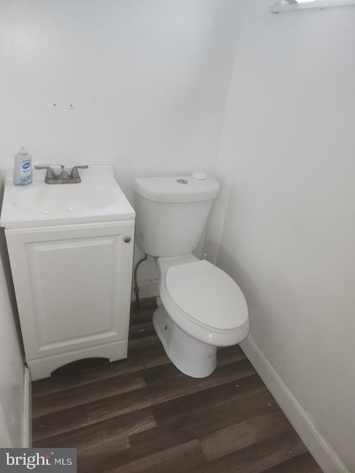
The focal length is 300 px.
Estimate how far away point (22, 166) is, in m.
1.244
